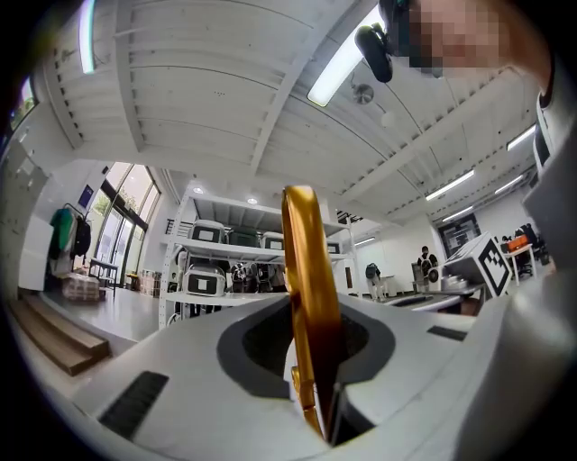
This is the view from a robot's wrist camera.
**Question:** I want to know how far the spot at pixel [332, 131] is from the camera. A rough figure will do.
**Answer:** That's 1.5 meters.

**Question:** How far does the camera sit from the spot at pixel [392, 241]? A rough figure will do.
**Answer:** 4.3 meters.

**Question:** The spot at pixel [392, 241] from the spot at pixel [388, 214], distance? A rough figure will do.
**Answer:** approx 1.3 meters

**Question:** Is the spot at pixel [345, 180] less than 2 meters from the camera?
**Answer:** no

**Question:** Which is closer to the camera if you compare the spot at pixel [207, 237] and the spot at pixel [217, 127]?
**Answer:** The spot at pixel [207, 237], by the look of it.

**Question:** What distance separates the spot at pixel [332, 131] from the spot at pixel [217, 127]? A rough figure will do.
**Answer:** Roughly 1.5 meters in a straight line.

**Question:** Which is at a greater distance from the camera, the spot at pixel [388, 214] or the spot at pixel [304, 251]?
**Answer:** The spot at pixel [388, 214] is the farther one.

